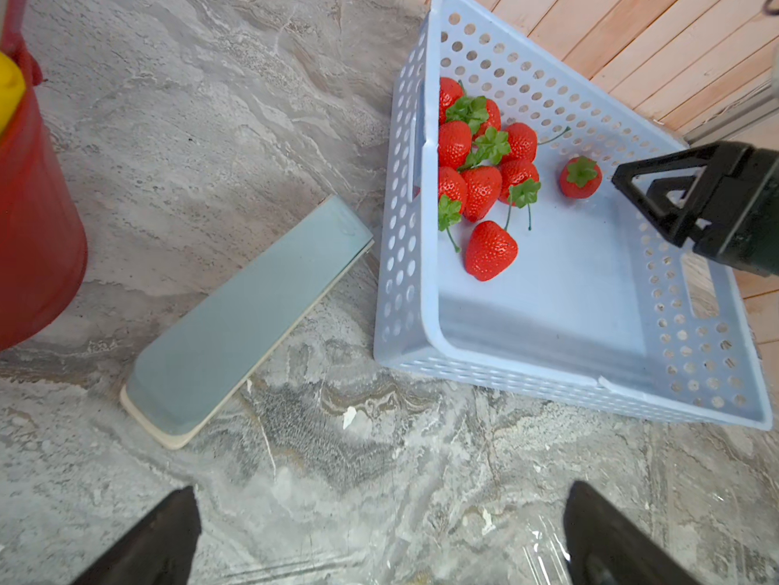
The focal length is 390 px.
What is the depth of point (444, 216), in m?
0.287
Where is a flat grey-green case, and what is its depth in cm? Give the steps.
Location: (248, 319)
Endpoints: (216, 289), (275, 346)
Size in pixels = sqrt((275 - 216)^2 + (346 - 289)^2) = 82 px
Physical size ≈ 3.3 cm
Distance = focal length * physical size / size in pixels = 390 * 3.3 / 82 = 15.7 cm
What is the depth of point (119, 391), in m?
0.188
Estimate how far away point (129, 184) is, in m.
0.218
